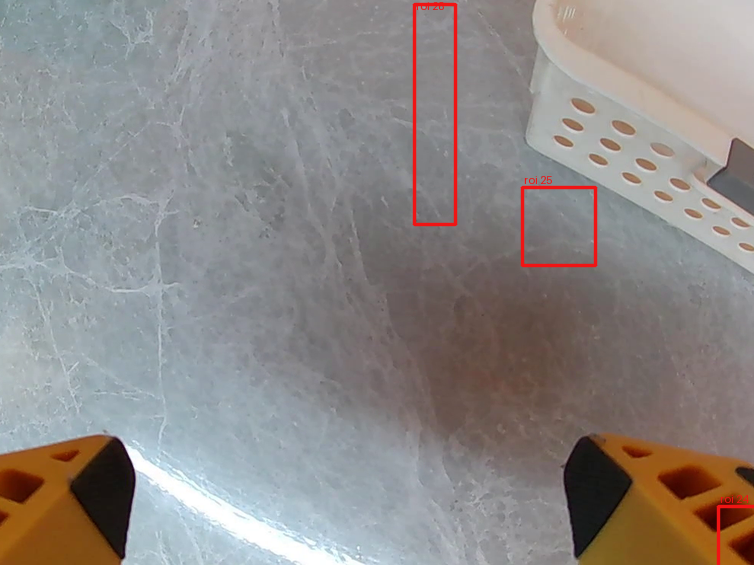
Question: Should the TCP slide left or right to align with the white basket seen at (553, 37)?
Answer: right

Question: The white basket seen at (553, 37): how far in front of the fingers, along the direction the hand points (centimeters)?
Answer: approx. 6.9 centimeters

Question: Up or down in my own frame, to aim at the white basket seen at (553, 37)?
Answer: up

